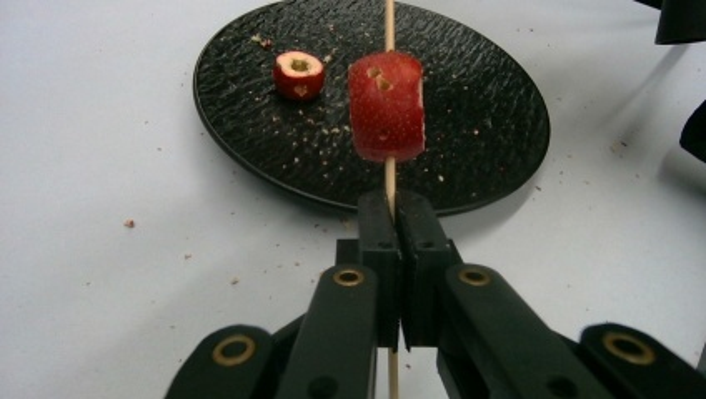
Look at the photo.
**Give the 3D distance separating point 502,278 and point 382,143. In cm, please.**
4.0 cm

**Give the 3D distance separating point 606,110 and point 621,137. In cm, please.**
2.9 cm

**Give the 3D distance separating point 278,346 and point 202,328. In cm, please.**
9.1 cm

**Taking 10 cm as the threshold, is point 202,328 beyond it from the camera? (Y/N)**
Y

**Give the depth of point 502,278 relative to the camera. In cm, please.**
7.0 cm

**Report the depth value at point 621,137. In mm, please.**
249 mm

